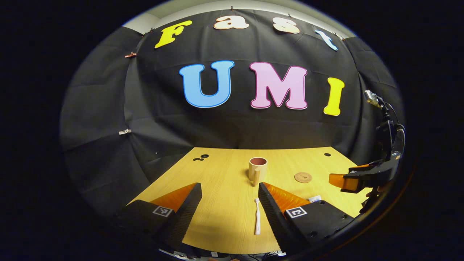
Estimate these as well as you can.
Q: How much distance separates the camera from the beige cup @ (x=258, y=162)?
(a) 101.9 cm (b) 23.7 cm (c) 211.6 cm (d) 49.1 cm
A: (d) 49.1 cm
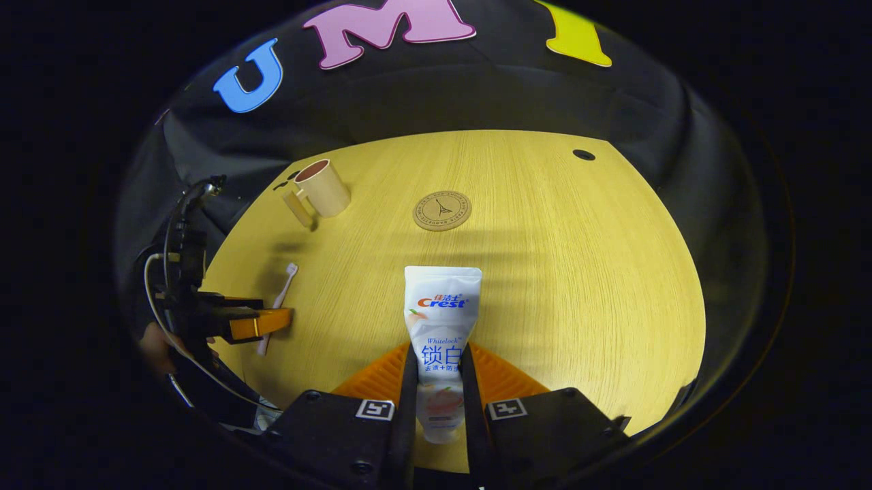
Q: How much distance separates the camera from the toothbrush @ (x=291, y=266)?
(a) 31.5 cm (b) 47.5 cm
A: (a) 31.5 cm
